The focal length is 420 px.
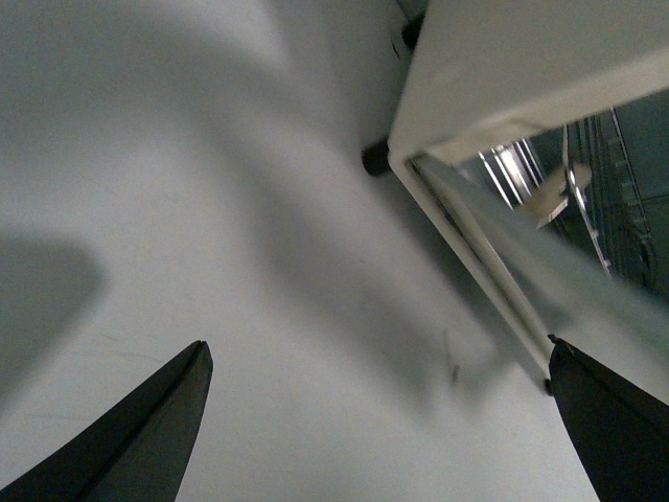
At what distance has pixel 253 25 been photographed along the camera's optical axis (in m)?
0.189

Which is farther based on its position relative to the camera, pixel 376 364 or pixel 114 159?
pixel 376 364

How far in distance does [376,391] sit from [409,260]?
0.081 m

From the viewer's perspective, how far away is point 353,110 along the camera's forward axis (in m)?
0.236

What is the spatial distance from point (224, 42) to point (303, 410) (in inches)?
6.01

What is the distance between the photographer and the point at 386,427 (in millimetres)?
192

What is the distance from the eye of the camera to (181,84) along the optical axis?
153mm

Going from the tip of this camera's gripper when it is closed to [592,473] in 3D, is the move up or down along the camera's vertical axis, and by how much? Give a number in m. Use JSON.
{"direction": "down", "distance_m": 0.023}

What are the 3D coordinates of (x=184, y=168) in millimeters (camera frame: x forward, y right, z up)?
(147, -53, 31)

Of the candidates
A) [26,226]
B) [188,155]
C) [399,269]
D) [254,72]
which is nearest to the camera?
[26,226]

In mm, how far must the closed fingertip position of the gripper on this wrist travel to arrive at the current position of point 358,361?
88

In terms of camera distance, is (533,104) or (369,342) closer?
(533,104)

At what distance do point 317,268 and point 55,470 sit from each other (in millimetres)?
126

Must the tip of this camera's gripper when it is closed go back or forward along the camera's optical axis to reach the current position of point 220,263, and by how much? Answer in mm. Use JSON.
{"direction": "forward", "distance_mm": 48}

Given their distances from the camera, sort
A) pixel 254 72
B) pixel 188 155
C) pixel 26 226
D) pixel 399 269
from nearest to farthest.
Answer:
pixel 26 226 < pixel 188 155 < pixel 254 72 < pixel 399 269

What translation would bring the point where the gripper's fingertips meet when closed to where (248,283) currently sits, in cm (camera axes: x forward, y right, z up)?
(5.3, -4.1, 1.1)

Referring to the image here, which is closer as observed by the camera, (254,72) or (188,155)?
(188,155)

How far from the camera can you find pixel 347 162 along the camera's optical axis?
219 mm

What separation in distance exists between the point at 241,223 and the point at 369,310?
0.253 ft

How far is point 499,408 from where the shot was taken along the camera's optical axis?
29.4 cm

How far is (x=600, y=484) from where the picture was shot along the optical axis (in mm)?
84

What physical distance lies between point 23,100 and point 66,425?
8.7 centimetres

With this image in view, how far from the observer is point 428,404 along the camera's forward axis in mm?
224

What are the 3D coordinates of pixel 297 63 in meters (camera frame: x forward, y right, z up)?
(0.208, -0.018, 0.097)

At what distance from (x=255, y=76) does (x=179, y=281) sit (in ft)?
0.331

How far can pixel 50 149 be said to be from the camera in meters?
0.115

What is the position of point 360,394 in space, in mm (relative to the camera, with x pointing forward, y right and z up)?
(183, 11, -60)
